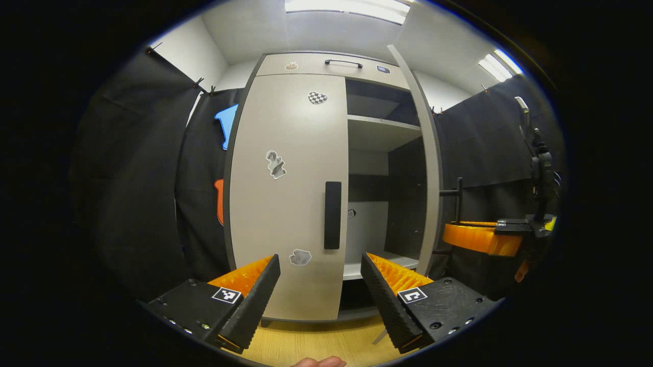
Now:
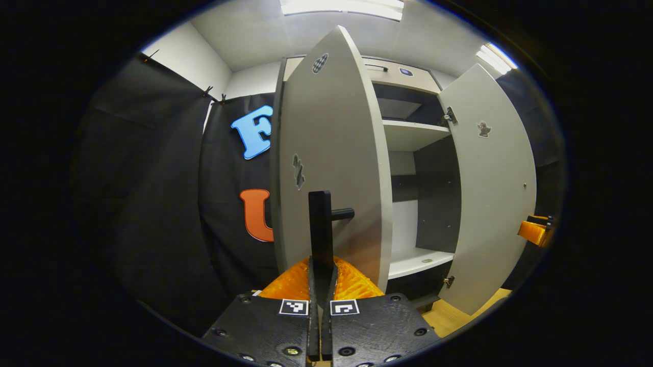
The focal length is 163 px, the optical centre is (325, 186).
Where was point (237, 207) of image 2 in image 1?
[210, 195]
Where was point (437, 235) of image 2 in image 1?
[404, 240]
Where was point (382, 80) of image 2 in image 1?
[356, 76]
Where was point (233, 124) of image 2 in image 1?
[217, 115]
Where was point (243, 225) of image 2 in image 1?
[214, 213]
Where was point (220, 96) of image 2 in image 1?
[209, 88]
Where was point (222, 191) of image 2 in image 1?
[198, 180]
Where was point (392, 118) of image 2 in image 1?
[369, 117]
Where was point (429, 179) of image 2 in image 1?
[399, 181]
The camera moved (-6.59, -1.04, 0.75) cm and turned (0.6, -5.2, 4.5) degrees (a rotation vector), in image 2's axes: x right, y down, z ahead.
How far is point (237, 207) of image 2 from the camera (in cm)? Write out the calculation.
Same point in image 1: (210, 195)
Lens distortion: too large to triangulate
Depth by eye ≈ 61.9 cm
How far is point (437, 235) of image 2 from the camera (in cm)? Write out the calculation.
Same point in image 1: (404, 240)
Lens distortion: too large to triangulate
Depth by eye ≈ 44.9 cm
